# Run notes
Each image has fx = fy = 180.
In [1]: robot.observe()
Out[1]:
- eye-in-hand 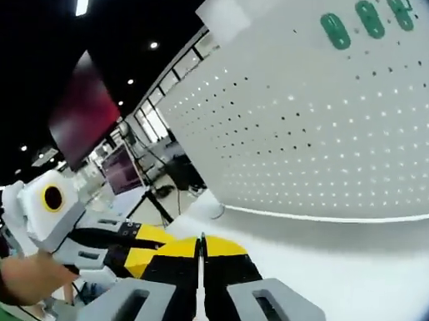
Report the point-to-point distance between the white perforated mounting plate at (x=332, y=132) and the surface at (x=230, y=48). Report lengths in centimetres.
19.0 cm
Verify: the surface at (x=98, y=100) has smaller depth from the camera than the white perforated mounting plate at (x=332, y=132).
Nope
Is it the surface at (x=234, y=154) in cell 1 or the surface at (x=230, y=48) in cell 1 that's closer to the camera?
The surface at (x=230, y=48) in cell 1
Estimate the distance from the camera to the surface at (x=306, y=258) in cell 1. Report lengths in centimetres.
25.1 cm
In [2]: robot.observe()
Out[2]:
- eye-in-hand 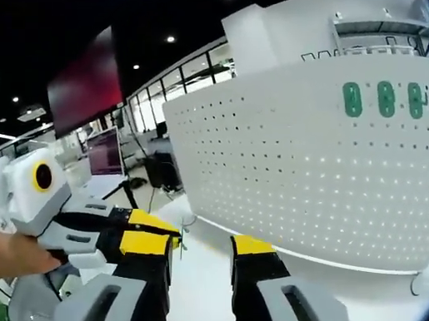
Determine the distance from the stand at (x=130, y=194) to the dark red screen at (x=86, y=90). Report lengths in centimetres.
58.2 cm
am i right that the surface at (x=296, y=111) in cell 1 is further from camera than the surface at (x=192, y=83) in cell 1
Nope
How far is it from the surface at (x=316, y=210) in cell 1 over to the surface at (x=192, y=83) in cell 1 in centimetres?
35.4 cm
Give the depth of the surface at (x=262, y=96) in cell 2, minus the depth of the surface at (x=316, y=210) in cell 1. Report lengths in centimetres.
-4.6 cm
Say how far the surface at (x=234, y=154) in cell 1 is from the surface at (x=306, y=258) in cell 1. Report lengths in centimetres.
25.9 cm
